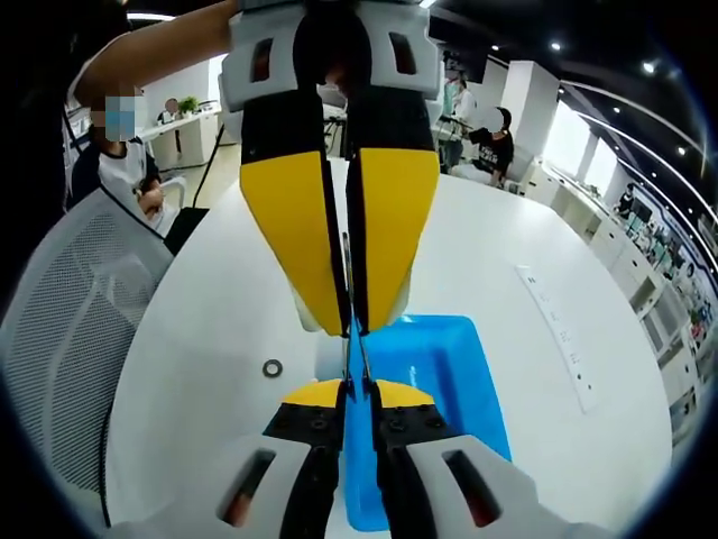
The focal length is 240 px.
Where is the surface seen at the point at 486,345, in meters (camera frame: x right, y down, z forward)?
(0.151, 0.085, 0.249)

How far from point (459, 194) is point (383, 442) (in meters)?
0.642

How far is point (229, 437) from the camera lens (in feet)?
0.464

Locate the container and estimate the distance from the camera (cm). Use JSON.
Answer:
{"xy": [440, 364], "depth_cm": 22.2}

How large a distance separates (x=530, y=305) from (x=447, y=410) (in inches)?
9.37

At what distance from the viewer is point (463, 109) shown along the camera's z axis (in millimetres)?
1423

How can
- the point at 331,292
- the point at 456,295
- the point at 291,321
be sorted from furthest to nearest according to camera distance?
the point at 456,295
the point at 291,321
the point at 331,292

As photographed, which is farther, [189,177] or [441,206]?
[189,177]

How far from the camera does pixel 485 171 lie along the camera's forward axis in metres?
1.772

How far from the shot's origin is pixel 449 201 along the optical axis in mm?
531

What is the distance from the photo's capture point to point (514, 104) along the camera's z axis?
2501 millimetres

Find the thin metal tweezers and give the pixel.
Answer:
(350, 291)

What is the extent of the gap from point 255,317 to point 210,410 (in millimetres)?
112

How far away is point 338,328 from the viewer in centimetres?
6.2

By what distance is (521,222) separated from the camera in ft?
1.764

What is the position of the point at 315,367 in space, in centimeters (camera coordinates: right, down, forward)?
(-4.2, 8.6, 20.7)

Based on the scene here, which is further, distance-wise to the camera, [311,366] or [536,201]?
[536,201]

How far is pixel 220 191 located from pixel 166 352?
225.7 centimetres

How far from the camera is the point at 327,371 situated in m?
0.206
